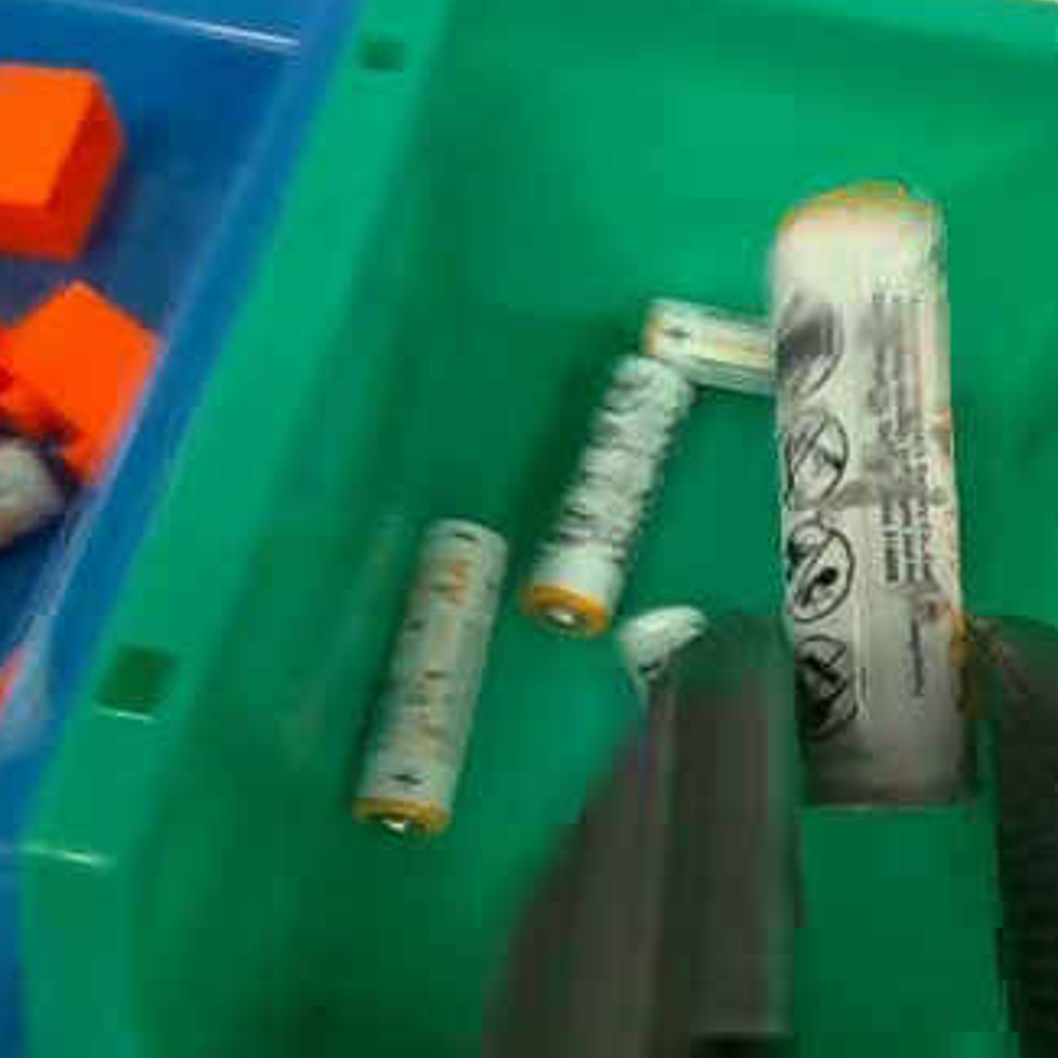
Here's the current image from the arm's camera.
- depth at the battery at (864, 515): 105 mm
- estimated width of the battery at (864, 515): 15 mm
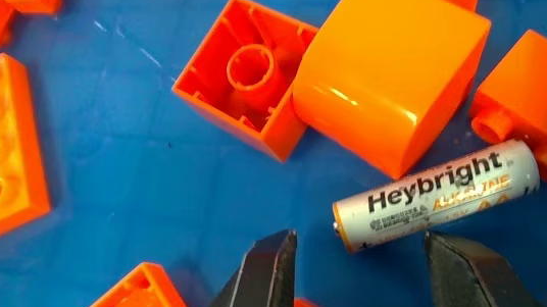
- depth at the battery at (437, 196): 99 mm
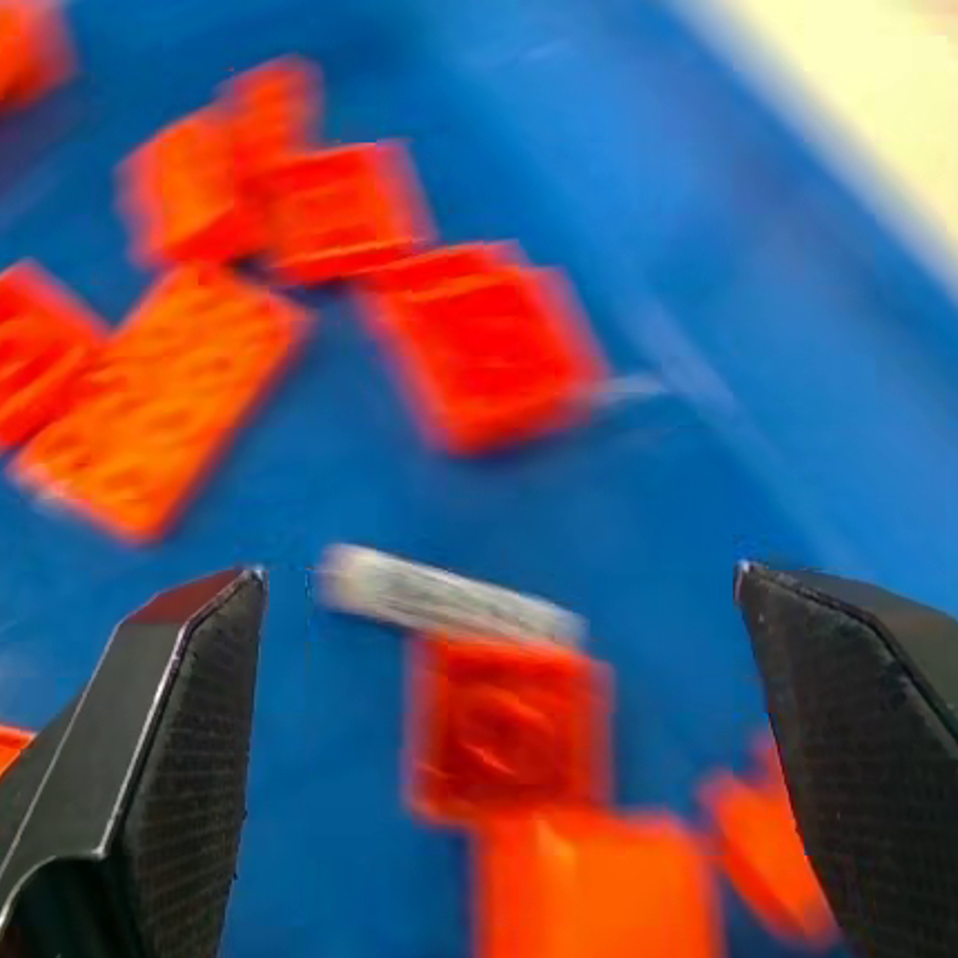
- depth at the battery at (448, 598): 168 mm
